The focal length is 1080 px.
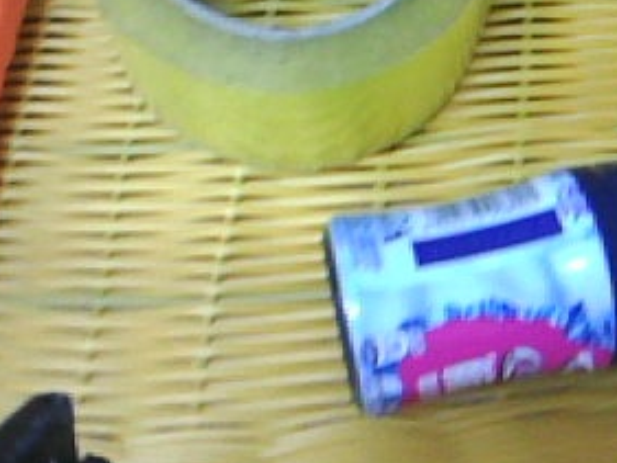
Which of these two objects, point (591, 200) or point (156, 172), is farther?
point (156, 172)

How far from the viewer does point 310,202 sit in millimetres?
303

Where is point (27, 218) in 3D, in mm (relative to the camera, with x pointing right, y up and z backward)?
(-78, 4, -306)

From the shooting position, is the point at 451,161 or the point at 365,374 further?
the point at 451,161

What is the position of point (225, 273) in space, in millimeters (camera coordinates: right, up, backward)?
(-23, -11, -297)

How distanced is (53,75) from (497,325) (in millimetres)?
158

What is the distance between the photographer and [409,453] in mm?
250

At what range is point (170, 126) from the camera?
1.006ft

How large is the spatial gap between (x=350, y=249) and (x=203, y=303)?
0.207ft

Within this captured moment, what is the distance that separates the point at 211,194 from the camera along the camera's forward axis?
305mm

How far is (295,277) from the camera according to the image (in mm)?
296

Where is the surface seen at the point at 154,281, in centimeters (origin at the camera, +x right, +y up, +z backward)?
(-4.2, -1.4, -29.8)

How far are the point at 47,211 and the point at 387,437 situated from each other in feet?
0.39

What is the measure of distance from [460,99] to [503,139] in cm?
1.8

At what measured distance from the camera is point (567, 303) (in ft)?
0.79

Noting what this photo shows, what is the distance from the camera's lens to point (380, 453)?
0.25 metres

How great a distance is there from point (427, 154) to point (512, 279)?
0.07 metres

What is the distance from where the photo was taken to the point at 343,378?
0.930 feet

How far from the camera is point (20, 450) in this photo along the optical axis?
3.95 inches
